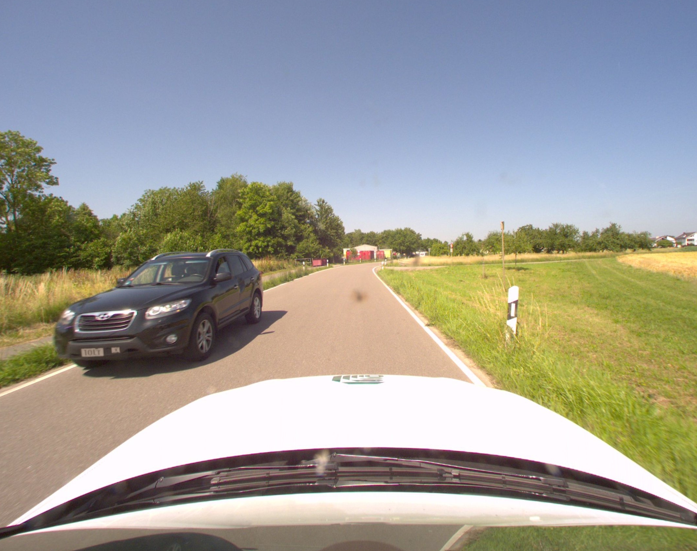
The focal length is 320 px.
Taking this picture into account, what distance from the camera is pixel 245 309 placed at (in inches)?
273

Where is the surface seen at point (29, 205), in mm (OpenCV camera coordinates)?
(-37136, -8151, 36932)

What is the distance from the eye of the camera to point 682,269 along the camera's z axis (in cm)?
2093

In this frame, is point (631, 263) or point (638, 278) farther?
point (631, 263)

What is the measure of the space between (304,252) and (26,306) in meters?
38.7

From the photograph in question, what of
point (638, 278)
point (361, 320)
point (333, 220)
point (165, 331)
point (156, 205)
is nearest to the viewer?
point (165, 331)

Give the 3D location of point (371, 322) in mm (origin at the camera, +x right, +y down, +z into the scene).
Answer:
(529, 1037, 7308)

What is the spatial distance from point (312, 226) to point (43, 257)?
3508cm

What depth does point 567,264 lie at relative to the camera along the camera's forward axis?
40644mm

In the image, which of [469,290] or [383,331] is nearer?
[383,331]

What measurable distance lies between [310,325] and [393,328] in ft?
5.89

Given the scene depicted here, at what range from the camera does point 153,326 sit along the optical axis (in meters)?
5.14

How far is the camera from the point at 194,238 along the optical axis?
42.6m

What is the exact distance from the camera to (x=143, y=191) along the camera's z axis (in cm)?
5350

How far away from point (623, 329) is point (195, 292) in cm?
1031

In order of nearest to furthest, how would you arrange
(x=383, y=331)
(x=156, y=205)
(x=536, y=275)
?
(x=383, y=331) → (x=536, y=275) → (x=156, y=205)

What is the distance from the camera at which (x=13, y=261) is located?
1509 inches

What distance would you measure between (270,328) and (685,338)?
31.3 ft

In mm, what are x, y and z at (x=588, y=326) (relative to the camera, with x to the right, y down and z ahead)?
(6689, 1389, 8828)

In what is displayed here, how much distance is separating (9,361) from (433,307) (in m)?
7.40

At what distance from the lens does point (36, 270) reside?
34.3 meters

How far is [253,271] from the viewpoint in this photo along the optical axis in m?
7.97

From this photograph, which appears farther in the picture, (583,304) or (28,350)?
(583,304)
